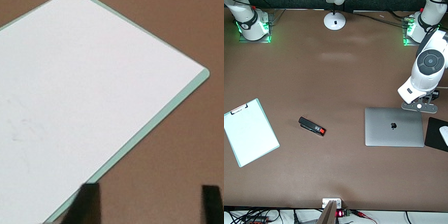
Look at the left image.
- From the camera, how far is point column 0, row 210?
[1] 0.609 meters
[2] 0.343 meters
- 2
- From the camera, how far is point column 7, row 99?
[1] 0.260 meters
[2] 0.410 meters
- 2
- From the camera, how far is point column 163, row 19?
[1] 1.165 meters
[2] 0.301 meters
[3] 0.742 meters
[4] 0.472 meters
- 4
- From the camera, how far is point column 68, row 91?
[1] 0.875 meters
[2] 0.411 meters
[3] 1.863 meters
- 2
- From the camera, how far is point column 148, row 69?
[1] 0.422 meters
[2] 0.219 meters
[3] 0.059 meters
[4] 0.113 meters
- 1
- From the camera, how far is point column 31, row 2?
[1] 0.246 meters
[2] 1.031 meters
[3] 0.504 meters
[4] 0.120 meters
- 3
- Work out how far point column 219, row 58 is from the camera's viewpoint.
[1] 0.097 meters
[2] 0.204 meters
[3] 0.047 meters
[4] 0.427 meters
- 4
